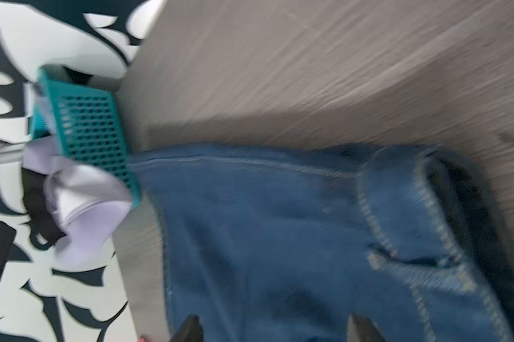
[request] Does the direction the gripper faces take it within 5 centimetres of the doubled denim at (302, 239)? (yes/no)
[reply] No.
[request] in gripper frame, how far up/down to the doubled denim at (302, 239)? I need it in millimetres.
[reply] Down: 84 millimetres.
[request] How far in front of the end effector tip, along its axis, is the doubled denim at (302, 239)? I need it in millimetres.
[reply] 128 millimetres.
